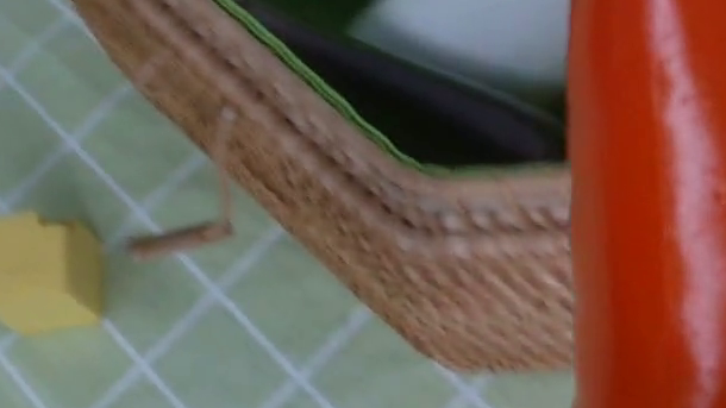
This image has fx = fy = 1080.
Distance of the surface at (474, 351) from the lens?
Options: 0.130 meters | 0.080 meters | 0.212 meters | 0.346 meters
Answer: 0.346 meters
camera to the surface at (587, 188) distance pls
Options: 0.099 meters | 0.050 meters
Answer: 0.099 meters
Could you work out the distance between the surface at (504, 225) and the surface at (254, 369)?
Options: 0.102 meters | 0.149 meters
Answer: 0.149 meters
Using depth, how far is the surface at (173, 190) from the surface at (293, 359)?
Options: 0.173 meters | 0.089 meters | 0.338 meters
Answer: 0.089 meters
i need the depth for the surface at (311, 212)
Options: 0.523 meters | 0.331 meters
Answer: 0.331 meters
dist the surface at (311, 212) to the surface at (587, 188)?
Options: 0.235 meters | 0.489 meters | 0.113 meters
Answer: 0.235 meters
